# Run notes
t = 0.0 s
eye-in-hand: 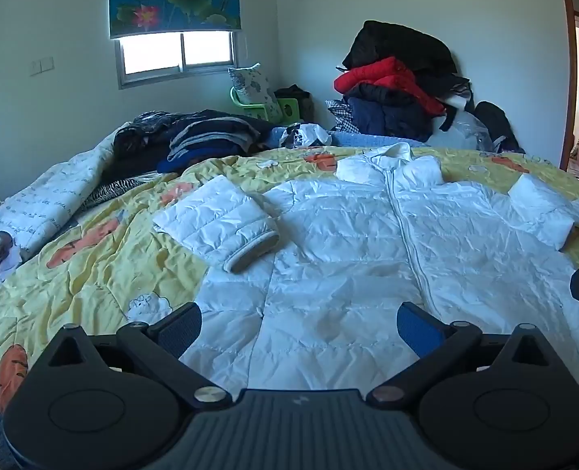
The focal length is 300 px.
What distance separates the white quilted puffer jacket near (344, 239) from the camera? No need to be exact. Approx. 0.4 meters.
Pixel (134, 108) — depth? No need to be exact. Approx. 1.9 meters.
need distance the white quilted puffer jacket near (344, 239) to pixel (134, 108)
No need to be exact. Approx. 2.1 meters.
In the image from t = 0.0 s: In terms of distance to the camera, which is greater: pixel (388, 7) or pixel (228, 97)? Pixel (228, 97).
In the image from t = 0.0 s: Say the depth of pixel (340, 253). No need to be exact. Approx. 0.4 meters.
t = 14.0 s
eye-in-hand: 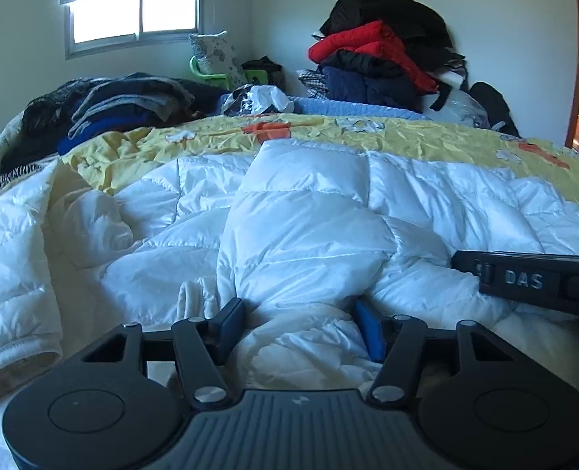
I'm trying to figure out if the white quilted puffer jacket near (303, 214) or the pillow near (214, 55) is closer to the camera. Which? The white quilted puffer jacket.
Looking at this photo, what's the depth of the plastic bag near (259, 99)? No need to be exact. Approx. 0.7 meters.
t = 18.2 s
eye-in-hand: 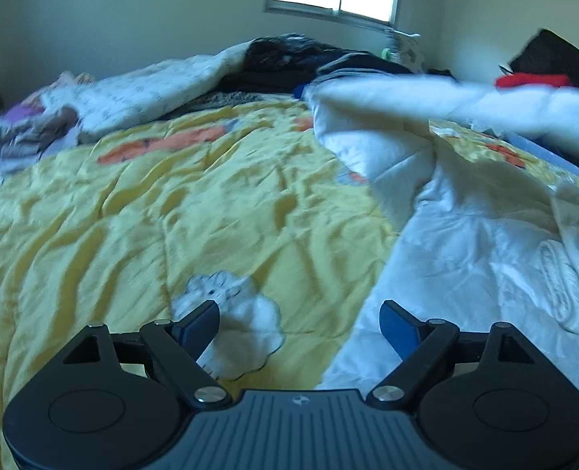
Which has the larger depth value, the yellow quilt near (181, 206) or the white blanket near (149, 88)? The white blanket.
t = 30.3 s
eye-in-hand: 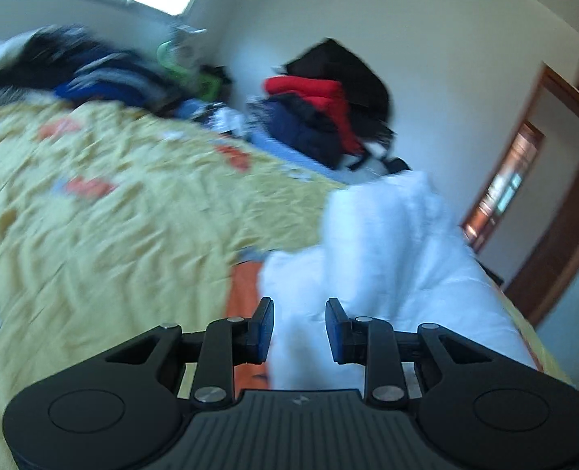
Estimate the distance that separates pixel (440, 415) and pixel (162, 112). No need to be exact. Approx. 0.8 meters.
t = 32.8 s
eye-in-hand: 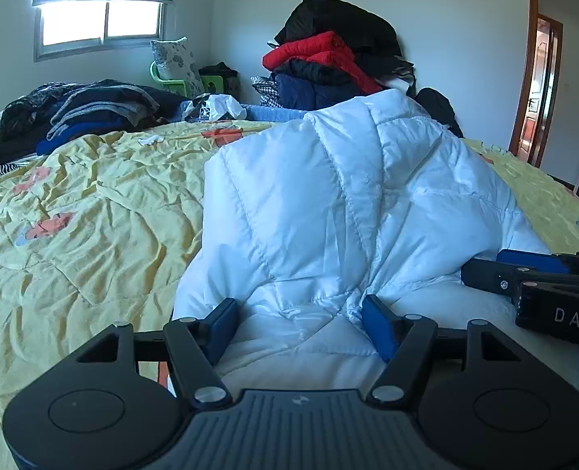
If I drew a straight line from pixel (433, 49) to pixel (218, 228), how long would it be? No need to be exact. Approx. 2.2 meters.
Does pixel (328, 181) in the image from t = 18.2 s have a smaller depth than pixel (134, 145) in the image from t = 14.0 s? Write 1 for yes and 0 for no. 1
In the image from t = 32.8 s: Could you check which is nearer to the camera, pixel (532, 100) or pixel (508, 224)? Pixel (508, 224).
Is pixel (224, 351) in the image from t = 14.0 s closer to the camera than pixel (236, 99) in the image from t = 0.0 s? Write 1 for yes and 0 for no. 1
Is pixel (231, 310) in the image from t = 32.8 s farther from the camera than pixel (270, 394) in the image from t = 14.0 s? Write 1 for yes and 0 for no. 1
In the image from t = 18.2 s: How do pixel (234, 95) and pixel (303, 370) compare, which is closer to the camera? Pixel (303, 370).
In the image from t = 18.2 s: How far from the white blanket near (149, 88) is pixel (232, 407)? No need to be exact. Approx. 0.8 meters.
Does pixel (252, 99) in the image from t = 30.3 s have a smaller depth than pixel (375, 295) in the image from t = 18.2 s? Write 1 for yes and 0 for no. 0
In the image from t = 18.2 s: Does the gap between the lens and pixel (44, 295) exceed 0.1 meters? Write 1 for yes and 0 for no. 1
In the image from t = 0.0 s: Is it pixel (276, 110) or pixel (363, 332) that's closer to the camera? Pixel (363, 332).
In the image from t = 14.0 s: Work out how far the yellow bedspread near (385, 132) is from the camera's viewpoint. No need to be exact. Approx. 0.5 meters.
